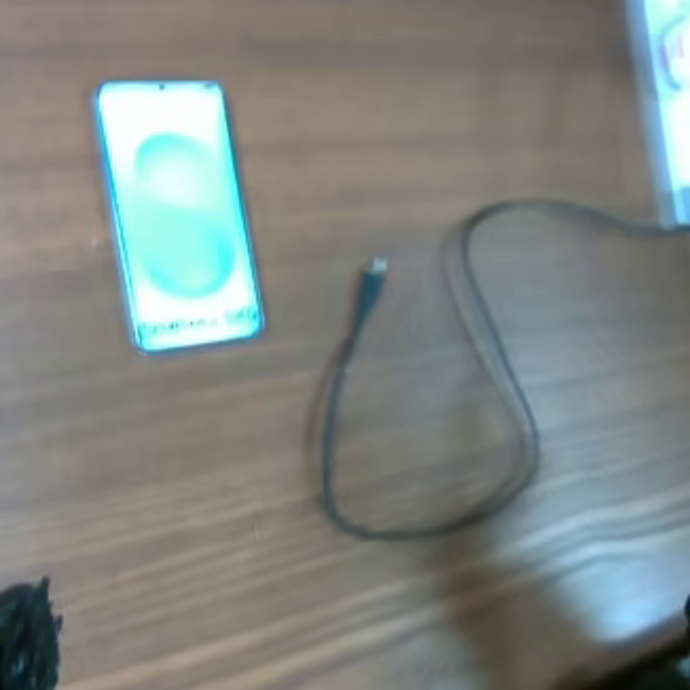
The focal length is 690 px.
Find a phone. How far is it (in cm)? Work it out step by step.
Position in the image: (168, 147)
Endpoints: (159, 83), (199, 343)
Apparent size = √((199 - 159)² + (343 - 83)²) = 263 px
Real size ≈ 14.9 cm
Depth = focal length × real size / apparent size = 690 × 14.9 / 263 = 39.1 cm
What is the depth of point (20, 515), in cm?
35.6
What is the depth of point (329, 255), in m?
0.431
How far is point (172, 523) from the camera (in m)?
0.387
